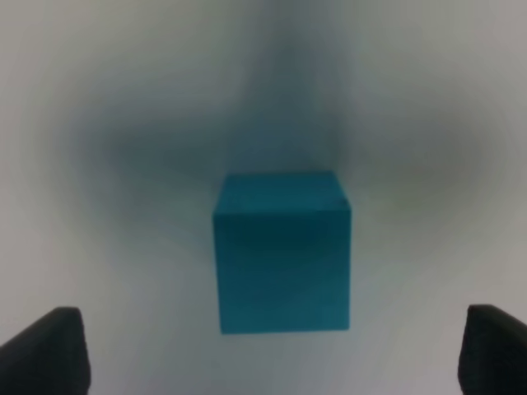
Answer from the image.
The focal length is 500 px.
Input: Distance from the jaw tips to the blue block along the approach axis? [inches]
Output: 1.1
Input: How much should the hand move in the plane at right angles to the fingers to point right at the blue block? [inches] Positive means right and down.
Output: (+0.0, -0.5)
